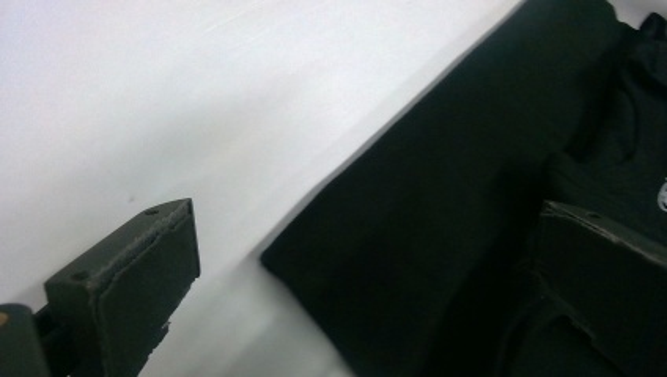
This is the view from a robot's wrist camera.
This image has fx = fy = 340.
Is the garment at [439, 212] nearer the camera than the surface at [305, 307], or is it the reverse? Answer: The surface at [305, 307]
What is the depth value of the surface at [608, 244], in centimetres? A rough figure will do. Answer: 7 cm
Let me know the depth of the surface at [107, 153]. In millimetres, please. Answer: 127 mm
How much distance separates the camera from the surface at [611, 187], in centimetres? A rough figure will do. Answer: 17 cm
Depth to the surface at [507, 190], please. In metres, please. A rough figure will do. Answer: 0.17 m
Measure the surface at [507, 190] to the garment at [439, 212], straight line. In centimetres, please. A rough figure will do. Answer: 4 cm
